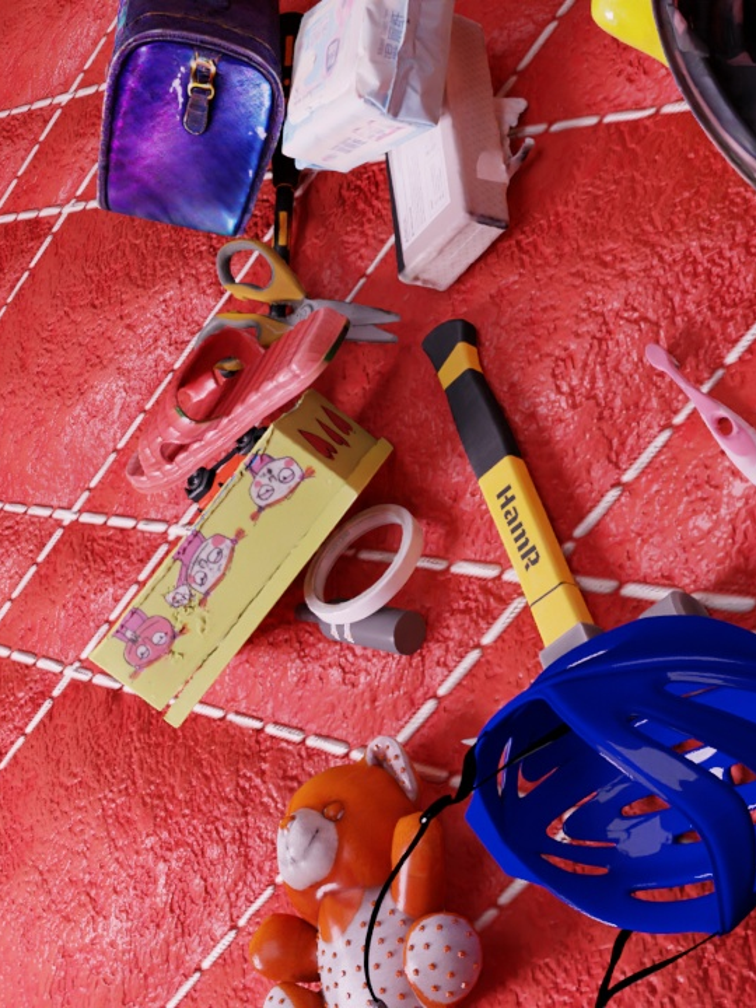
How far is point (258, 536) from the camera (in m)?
0.845
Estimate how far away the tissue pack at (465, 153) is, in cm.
91.0
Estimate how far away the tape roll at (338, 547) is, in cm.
87.0
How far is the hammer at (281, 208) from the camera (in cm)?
104.9
